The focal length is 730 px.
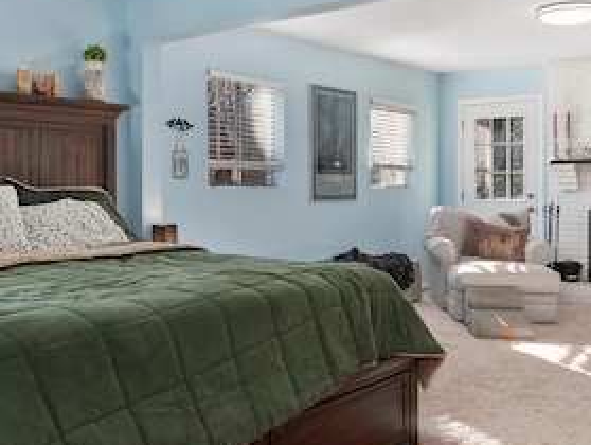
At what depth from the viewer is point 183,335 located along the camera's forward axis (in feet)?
7.00

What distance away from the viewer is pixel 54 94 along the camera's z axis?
13.6 ft

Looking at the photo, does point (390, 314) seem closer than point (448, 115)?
Yes

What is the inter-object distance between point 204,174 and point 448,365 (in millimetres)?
2163

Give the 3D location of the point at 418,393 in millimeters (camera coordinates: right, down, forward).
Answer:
(586, 818, 3635)

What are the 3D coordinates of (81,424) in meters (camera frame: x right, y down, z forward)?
(-0.52, 0.49, 1.79)

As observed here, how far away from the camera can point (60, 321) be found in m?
1.91

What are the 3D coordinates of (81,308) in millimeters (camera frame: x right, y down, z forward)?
(-609, 241, 2053)

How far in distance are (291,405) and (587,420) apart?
1.89 metres

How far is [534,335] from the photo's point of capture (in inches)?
214

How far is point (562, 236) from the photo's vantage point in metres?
7.50

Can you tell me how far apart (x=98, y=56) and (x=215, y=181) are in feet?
4.78

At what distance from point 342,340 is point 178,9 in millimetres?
2692

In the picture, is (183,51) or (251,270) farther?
(183,51)

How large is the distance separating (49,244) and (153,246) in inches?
19.9

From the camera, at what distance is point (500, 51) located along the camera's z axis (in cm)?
693

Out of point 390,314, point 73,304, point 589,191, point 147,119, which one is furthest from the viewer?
point 589,191

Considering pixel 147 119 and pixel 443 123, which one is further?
pixel 443 123

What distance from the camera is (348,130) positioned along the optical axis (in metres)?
6.86

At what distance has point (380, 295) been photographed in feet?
9.99

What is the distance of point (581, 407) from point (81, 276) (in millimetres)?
2587

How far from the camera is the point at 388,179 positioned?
24.7ft

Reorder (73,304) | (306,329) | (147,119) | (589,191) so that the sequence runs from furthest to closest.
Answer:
(589,191), (147,119), (306,329), (73,304)
